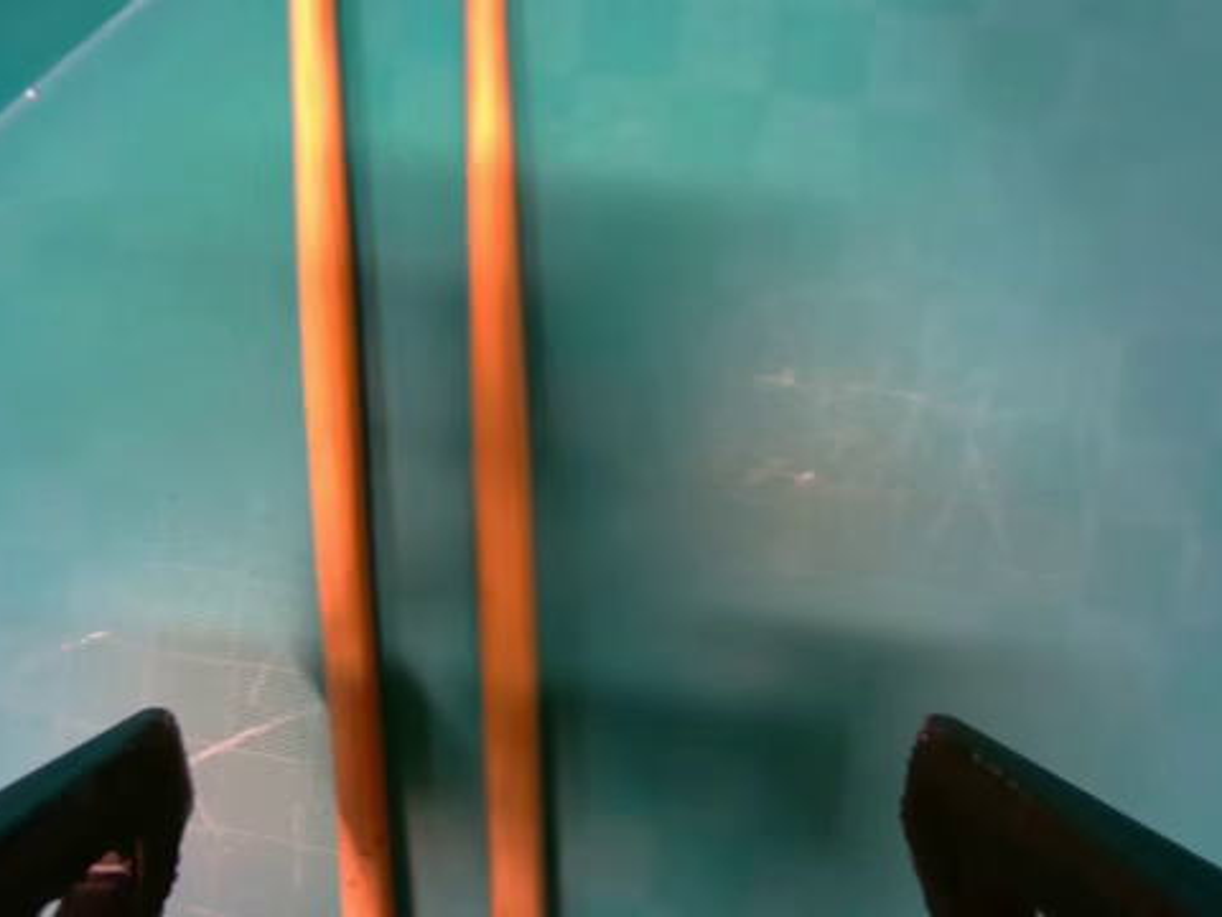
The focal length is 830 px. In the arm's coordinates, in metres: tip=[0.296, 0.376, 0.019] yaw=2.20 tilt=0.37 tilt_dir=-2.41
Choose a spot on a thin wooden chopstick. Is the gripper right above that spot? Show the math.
Thin wooden chopstick: pixel (332, 380)
Spot straight below the gripper: (547, 704)
Error right in the image ≈ -0.030 m
Error up in the image ≈ 0.044 m
Image right, in the arm's axes = (cos(yaw), sin(yaw)) = (cos(2.20), sin(2.20)) = (-0.589, 0.808)
Image up, in the arm's axes = (-sin(yaw), cos(yaw)) = (-0.808, -0.589)
Move = error right × image right + error up × image up = -0.030 × (-0.589, 0.808) + 0.044 × (-0.808, -0.589) = (-0.018, -0.050) m
Target = tip + move = (0.296, 0.376) + (-0.018, -0.050) = (0.278, 0.326) m
Length of the move = √((-0.018)² + (-0.050)²) = 0.053 m
Lined up (within 0.02 m)? 0.053 ≥ 0.02, so no
